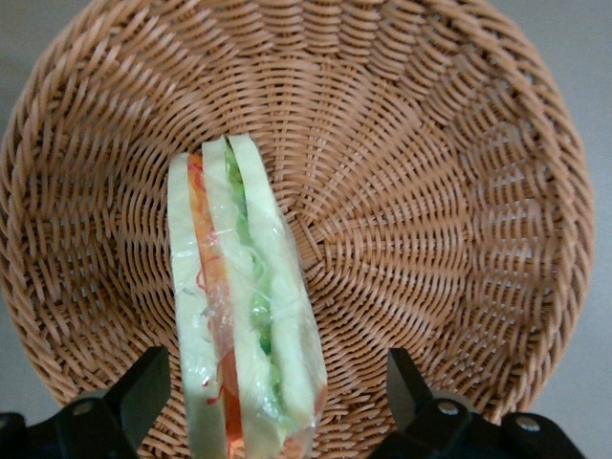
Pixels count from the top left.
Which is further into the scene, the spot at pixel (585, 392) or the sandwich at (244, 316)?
the spot at pixel (585, 392)
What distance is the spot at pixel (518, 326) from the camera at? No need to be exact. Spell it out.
one hundred ninety-four millimetres
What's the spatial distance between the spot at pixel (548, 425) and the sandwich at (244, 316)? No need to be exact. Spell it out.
ninety-seven millimetres
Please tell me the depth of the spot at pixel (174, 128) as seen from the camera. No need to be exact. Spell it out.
two hundred ten millimetres
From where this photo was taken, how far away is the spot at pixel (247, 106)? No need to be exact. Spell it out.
two hundred nine millimetres
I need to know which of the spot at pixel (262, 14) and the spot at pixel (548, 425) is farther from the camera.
the spot at pixel (262, 14)
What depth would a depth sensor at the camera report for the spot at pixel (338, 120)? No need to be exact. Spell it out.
two hundred eight millimetres
